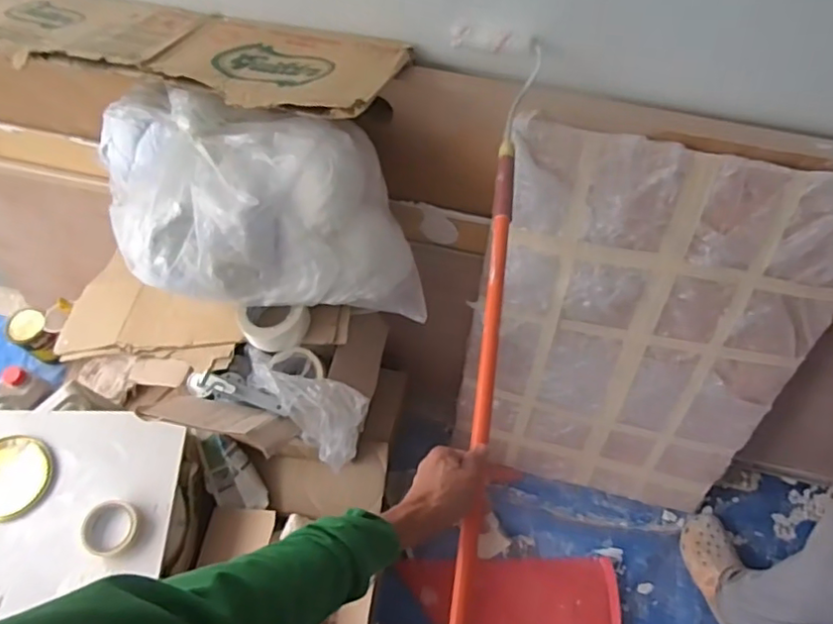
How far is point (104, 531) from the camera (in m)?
1.02
